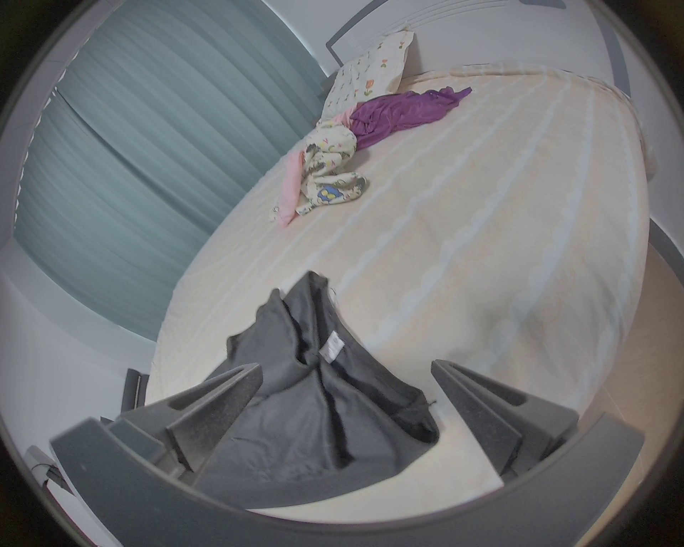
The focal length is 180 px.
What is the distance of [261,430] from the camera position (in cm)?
15.9

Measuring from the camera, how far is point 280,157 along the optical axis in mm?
1307

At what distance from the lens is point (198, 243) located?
136.8cm

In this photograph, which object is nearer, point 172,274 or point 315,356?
point 315,356

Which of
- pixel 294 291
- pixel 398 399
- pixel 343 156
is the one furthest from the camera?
pixel 343 156

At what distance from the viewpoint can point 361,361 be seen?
15.1 cm

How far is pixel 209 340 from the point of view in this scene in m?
0.343

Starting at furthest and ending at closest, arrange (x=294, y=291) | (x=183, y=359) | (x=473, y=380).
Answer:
1. (x=183, y=359)
2. (x=294, y=291)
3. (x=473, y=380)

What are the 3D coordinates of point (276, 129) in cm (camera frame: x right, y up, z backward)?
(-51.3, 112.5, -117.1)

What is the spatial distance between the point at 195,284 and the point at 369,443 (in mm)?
881

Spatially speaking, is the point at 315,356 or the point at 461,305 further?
the point at 315,356

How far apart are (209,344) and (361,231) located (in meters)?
0.392

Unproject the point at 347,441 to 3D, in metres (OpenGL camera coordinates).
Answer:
(0.005, -0.131, -0.114)

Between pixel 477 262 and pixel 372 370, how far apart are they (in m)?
0.127

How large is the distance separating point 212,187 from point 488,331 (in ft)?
5.659

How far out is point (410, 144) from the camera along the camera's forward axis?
0.291 metres

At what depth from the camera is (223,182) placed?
121.3 centimetres

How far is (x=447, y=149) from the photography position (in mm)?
229

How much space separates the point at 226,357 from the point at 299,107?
171.6cm

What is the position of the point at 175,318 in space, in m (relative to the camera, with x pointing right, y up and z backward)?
(-0.775, -0.210, -0.667)

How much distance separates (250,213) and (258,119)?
1.043m

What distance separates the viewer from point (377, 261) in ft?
0.665

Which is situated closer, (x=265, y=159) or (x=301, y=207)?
(x=301, y=207)
